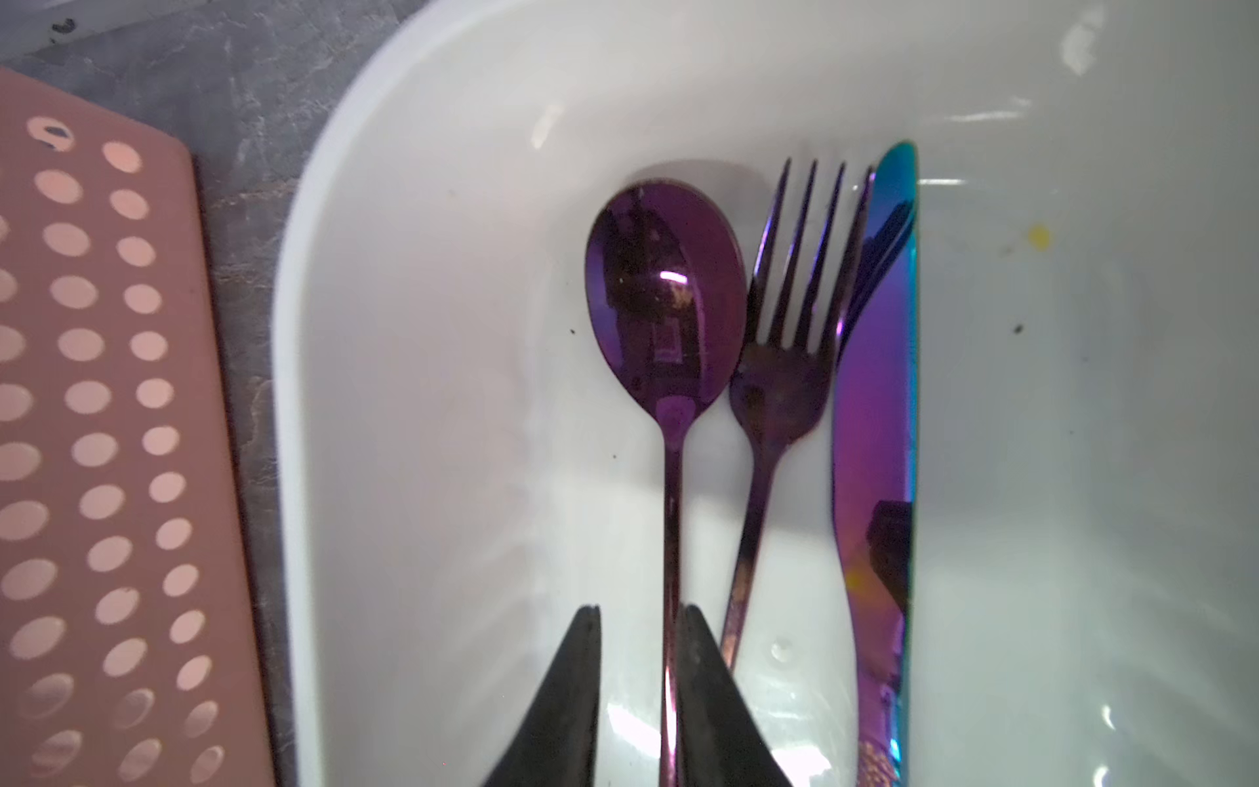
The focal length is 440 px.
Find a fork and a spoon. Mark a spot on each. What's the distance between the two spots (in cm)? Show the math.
Fork: at (780, 386), depth ≈ 10.4 cm
Spoon: at (666, 285), depth ≈ 9.6 cm
Gap in the image plane ≈ 3.4 cm
Depth gap = 10.4 - 9.6 = 0.8 cm
Total distance = √(gap in the image plane² + depth gap²) = √(3.4² + 0.8²) = 3.5 cm
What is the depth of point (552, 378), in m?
0.13
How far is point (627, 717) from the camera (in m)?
0.13
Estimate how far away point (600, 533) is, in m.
0.13
